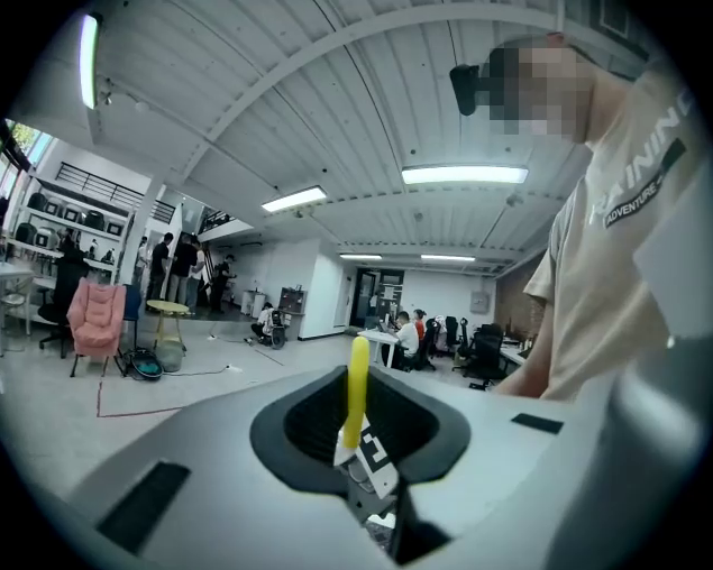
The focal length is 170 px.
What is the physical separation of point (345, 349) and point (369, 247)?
2.780 m

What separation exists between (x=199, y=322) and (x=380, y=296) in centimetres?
461.2

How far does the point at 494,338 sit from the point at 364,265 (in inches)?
152.18

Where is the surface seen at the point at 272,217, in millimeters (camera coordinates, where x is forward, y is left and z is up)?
(3425, 1887, 1529)

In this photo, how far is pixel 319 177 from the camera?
216.1 centimetres

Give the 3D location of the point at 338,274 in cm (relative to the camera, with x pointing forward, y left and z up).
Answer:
(526.5, 56.3, 33.5)

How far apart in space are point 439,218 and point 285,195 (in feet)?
8.180

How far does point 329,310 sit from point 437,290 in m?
3.306

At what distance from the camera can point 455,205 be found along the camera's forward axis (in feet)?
6.935

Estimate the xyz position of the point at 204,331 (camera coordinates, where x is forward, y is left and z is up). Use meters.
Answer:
(2.694, 3.076, -0.950)

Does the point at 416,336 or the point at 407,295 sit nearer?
the point at 416,336

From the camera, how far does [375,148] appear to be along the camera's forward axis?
5.132ft

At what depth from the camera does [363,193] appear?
242.4 cm

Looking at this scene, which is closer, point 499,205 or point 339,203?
point 499,205

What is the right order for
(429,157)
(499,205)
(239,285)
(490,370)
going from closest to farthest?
(429,157)
(499,205)
(490,370)
(239,285)

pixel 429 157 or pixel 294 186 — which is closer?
pixel 429 157

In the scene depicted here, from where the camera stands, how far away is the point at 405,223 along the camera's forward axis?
3.109m

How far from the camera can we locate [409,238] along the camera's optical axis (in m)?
3.760

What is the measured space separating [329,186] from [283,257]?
293.1 cm

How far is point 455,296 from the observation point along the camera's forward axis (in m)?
4.617

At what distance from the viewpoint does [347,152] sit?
1.664 metres

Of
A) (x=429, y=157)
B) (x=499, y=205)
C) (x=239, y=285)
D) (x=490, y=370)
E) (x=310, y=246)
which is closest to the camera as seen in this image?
(x=429, y=157)

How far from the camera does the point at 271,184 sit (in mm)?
2290
